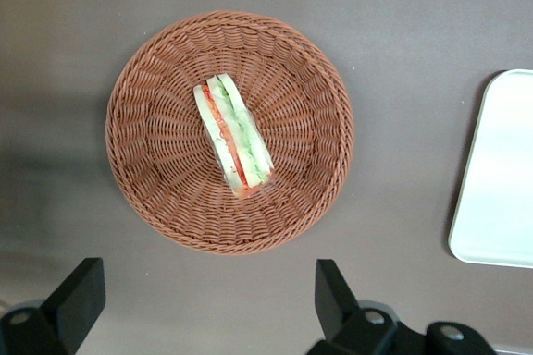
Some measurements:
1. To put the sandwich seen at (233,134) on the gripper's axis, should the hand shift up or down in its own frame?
up
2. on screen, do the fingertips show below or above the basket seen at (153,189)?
below
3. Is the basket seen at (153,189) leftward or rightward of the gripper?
left
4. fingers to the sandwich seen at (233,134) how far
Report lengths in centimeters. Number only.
23.1
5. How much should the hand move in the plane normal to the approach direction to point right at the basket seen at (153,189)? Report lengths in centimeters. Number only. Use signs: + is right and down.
(-9.9, 5.2)
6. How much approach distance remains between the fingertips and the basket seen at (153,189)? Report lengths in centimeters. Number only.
30.4
